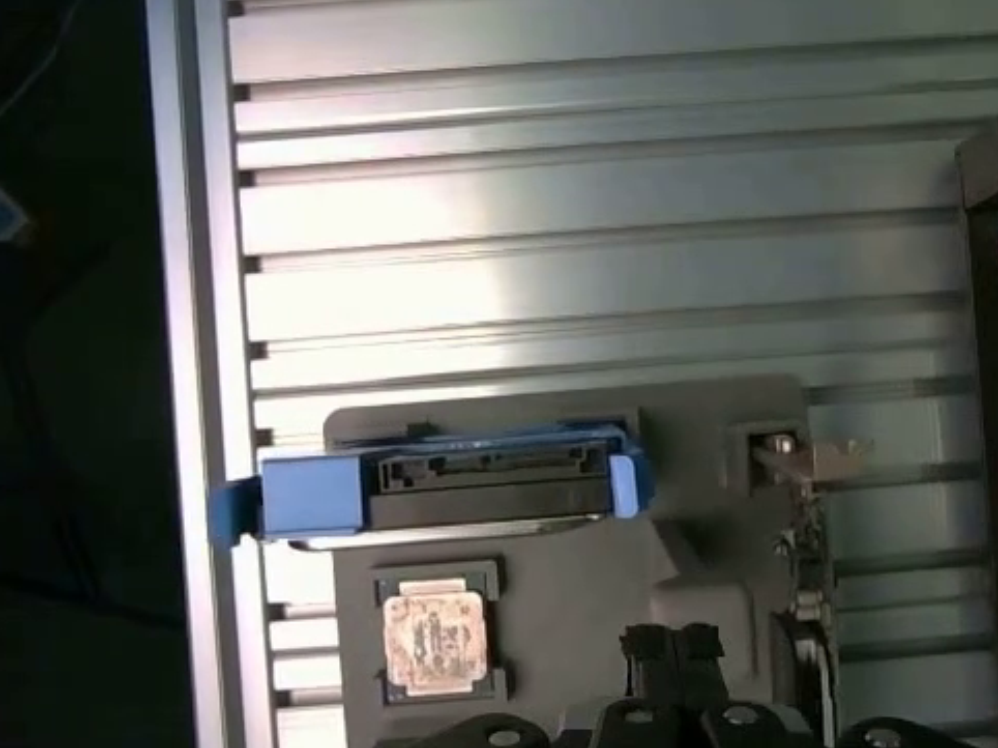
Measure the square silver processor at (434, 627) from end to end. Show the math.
Real size ~ 4.9 cm
Edges: (432, 581), (438, 695)
Size in pixels = sqrt((438 - 432)**2 + (695 - 581)**2) = 114 px
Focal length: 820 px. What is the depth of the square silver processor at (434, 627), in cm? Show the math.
Distance = focal length * real size / size in pixels = 820 * 4.9 / 114 = 35.2 cm
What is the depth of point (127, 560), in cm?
118.4
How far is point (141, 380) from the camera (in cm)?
118.4
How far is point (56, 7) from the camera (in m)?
1.22
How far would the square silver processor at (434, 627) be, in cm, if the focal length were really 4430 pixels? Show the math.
Distance = focal length * real size / size in pixels = 4430 * 4.9 / 114 = 190.4 cm
